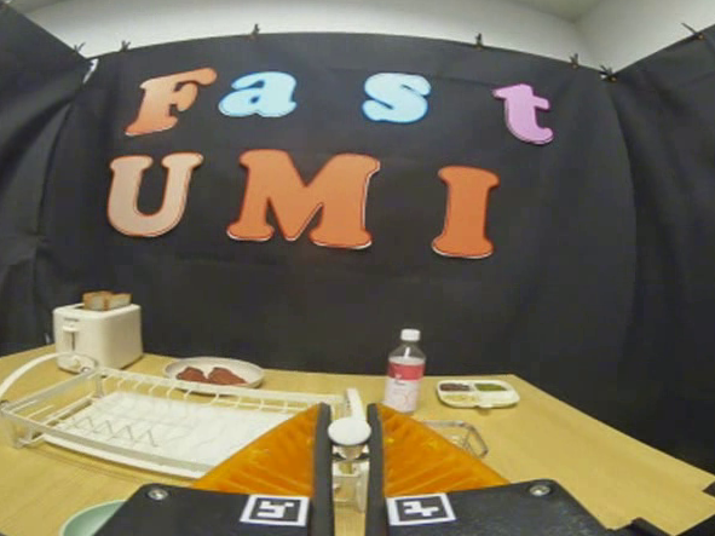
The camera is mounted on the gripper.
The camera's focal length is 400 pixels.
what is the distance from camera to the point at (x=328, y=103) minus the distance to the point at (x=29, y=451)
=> 26.5 in
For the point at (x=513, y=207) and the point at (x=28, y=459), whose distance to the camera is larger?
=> The point at (x=513, y=207)
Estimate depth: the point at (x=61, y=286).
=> 33.8 in
